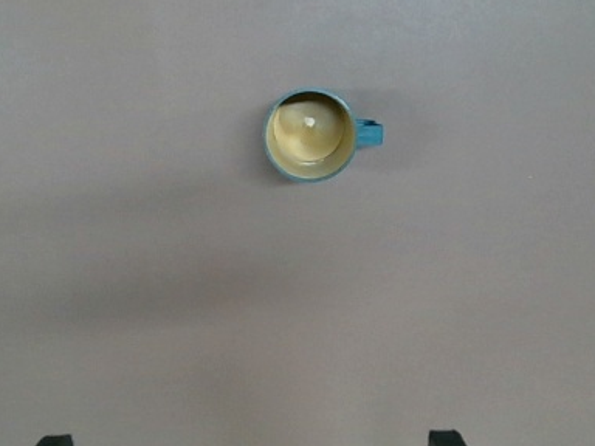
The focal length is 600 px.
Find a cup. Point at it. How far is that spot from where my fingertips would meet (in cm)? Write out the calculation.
Where the fingertips would meet: pixel (252, 443), depth ≈ 16.4 cm
Cup: pixel (313, 137), depth ≈ 60.7 cm
Ahead = object depth - fingertip depth = 60.7 - 16.4 = 44.3 cm
Right of the fingertips ≈ 3.3 cm
Down from the fingertips ≈ -14.9 cm
Distance = sqrt(ahead^2 + right^2 + down^2) = sqrt(44.3^2 + 3.3^2 + (-14.9)^2) = 46.9 cm
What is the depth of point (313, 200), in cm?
63.0
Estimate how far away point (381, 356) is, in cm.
67.4
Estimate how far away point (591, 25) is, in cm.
57.7
